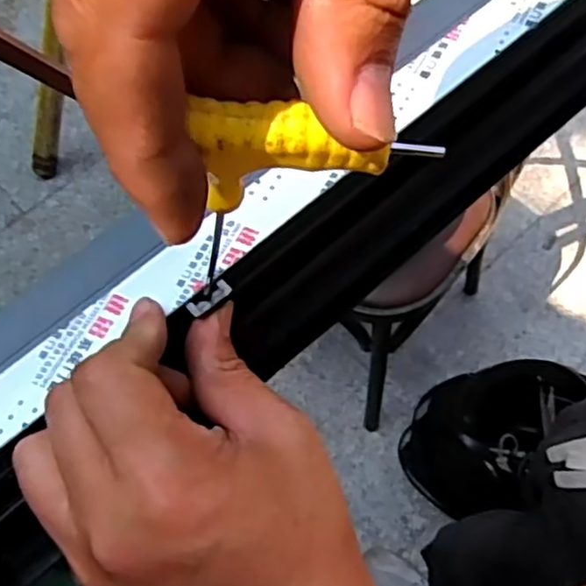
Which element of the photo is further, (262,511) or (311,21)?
(262,511)

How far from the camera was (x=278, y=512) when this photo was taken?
233 millimetres

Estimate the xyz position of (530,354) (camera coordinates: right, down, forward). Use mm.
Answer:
(514, 134, 1489)

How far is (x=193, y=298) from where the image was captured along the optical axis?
0.918 feet

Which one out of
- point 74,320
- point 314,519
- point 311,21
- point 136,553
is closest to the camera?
point 311,21

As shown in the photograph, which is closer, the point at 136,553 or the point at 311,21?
the point at 311,21

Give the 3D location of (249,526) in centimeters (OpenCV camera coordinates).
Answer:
(-1.4, 7.7, 22.6)

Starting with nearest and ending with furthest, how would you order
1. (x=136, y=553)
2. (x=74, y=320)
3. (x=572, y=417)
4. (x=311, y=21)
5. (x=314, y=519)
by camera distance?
(x=311, y=21) < (x=136, y=553) < (x=314, y=519) < (x=74, y=320) < (x=572, y=417)

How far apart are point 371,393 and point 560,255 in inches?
22.12

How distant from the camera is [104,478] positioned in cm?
22.6

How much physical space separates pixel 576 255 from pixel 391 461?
66.0cm

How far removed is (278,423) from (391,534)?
1155mm

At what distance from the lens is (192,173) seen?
146 millimetres

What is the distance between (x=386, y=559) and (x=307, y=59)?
1283mm

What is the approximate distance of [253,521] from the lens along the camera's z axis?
0.227 m

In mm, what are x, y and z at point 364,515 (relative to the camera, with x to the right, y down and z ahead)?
(144, 445, 1363)

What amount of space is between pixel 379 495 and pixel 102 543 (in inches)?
47.73

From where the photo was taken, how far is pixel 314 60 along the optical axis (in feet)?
0.457

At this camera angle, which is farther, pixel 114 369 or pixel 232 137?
pixel 114 369

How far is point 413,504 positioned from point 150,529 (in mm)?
1212

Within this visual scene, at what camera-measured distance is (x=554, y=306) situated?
1.539 m

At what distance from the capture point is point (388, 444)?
1408 mm

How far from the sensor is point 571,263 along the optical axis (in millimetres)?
1594
